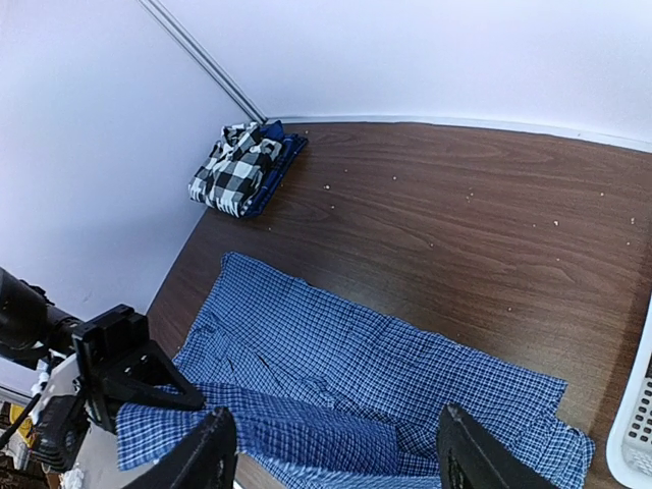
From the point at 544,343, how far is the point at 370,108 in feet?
1.843

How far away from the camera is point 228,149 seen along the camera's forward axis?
0.788 meters

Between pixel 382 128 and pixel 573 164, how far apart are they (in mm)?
371

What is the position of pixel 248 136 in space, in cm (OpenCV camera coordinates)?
(-18.7, -24.0, 74.1)

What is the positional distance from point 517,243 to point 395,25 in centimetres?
38.2

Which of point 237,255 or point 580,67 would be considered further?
point 237,255

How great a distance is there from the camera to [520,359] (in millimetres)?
344

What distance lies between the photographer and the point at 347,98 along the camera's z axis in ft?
2.301

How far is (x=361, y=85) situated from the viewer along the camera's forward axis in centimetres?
64.2

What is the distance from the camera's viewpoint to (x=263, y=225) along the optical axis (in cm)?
69.7

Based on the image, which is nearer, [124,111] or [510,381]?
[510,381]

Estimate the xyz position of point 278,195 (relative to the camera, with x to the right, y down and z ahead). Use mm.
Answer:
(-111, -101, 723)

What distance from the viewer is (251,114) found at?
945 mm

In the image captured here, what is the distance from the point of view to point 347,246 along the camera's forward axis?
1.833 ft

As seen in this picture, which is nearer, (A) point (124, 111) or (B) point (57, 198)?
(B) point (57, 198)

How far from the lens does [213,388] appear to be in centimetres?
24.6

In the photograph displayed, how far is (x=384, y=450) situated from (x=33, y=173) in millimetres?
829

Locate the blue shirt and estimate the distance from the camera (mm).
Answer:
(357, 368), 423 mm

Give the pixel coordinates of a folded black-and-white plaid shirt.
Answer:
[235,168]
